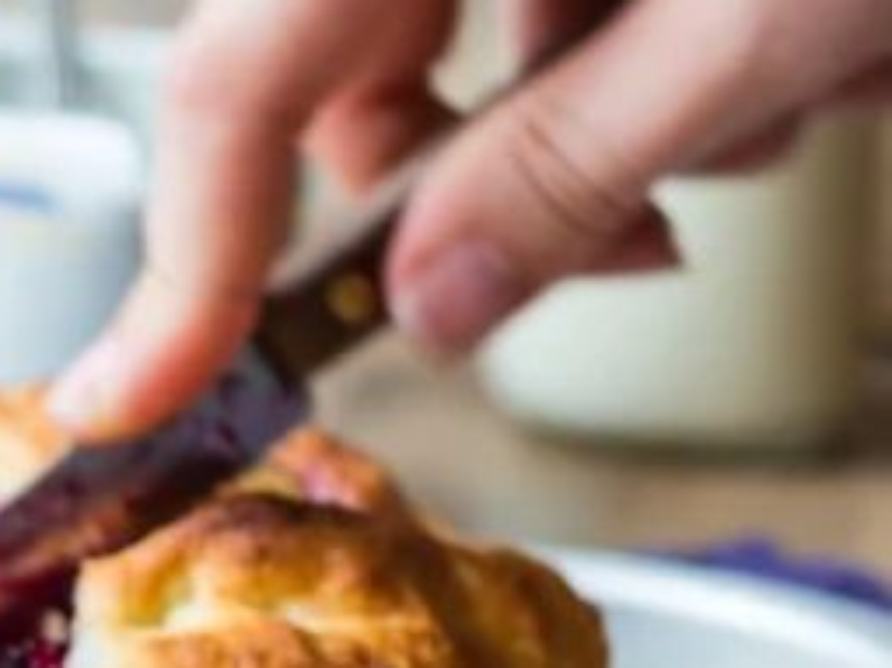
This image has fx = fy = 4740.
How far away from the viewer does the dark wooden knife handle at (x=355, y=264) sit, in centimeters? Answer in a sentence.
Seen from the camera, the dark wooden knife handle at (x=355, y=264) lies at a depth of 71 cm.
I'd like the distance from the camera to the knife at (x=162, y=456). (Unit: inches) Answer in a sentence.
In camera coordinates, the knife at (x=162, y=456) has a depth of 26 in.
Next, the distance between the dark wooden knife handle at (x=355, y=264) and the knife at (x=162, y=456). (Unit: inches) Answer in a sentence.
distance from the dark wooden knife handle at (x=355, y=264) to the knife at (x=162, y=456) is roughly 2 in
